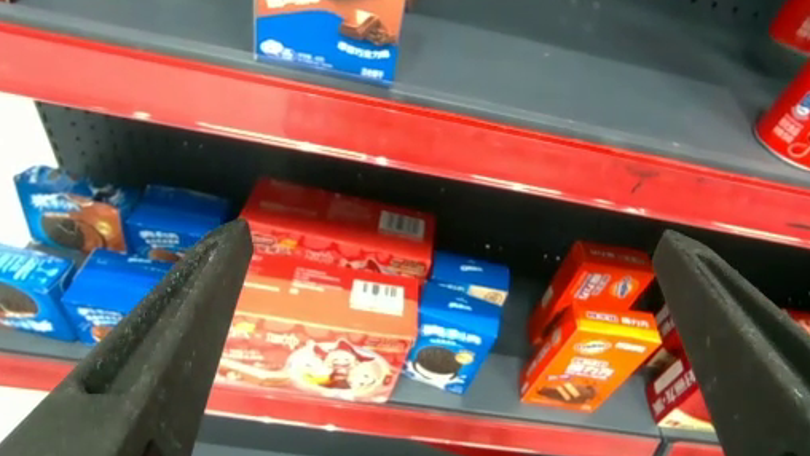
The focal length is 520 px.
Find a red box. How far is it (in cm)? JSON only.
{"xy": [324, 227], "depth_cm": 63.7}
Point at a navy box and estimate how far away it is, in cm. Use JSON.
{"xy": [2, 281], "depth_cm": 57.1}
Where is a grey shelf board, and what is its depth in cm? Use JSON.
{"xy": [541, 56], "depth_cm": 41.9}
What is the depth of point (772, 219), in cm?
37.8
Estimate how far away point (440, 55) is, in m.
0.392
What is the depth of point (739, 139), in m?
0.399
